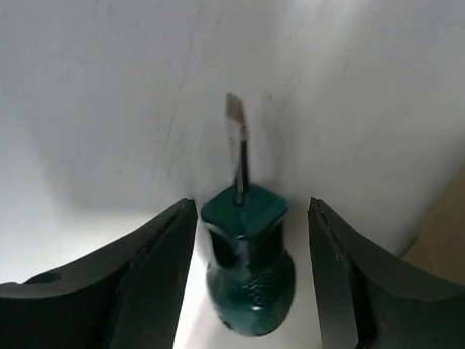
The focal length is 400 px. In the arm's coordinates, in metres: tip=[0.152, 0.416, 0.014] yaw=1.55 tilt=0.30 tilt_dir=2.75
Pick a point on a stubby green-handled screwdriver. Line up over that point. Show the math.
Stubby green-handled screwdriver: at (247, 262)
Going straight down, the gripper lands at: (250, 206)
Gap right in the image ≈ -0.003 m
Gap up in the image ≈ -0.002 m
Image right, in the arm's axes = (cos(yaw), sin(yaw)) = (cos(1.55), sin(1.55)) = (0.021, 1.000)
Image up, in the arm's axes = (-sin(yaw), cos(yaw)) = (-1.000, 0.021)
Move = gap right × image right + gap up × image up = -0.003 × (0.021, 1.000) + (-0.002) × (-1.000, 0.021) = (0.002, -0.003) m
New position = tip + move = (0.152, 0.416) + (0.002, -0.003) = (0.154, 0.413) m
Length of the move = √(0.002² + (-0.003)²) = 0.004 m
Lined up before moving (within 0.02 m)? 0.004 < 0.02, so yes
